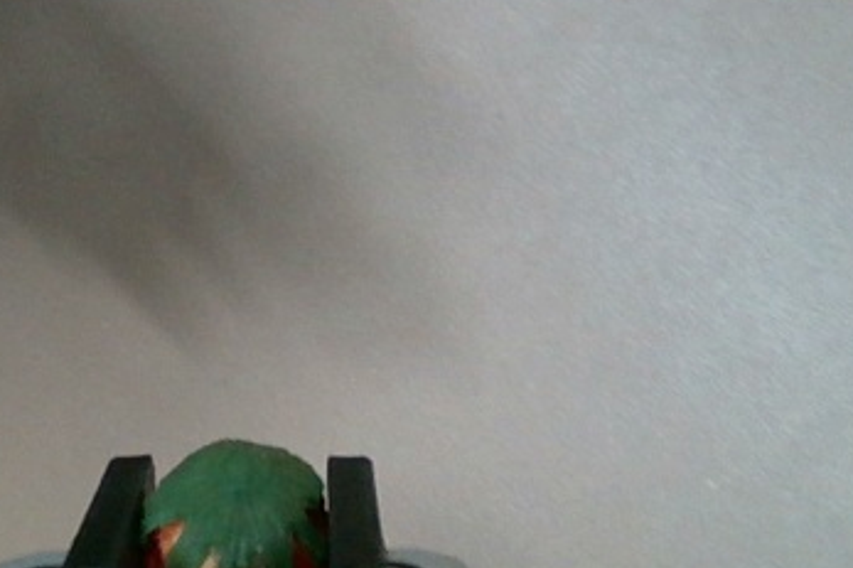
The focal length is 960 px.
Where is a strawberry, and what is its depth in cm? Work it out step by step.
Pixel: (234, 522)
Edges: (146, 555), (325, 555)
Span in pixels = 325 - 146 = 179 px
Real span ~ 2.6 cm
Depth = focal length * real span / span in pixels = 960 * 2.6 / 179 = 13.9 cm
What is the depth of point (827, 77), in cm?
22.2
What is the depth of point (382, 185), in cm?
23.7
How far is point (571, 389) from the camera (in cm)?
24.0
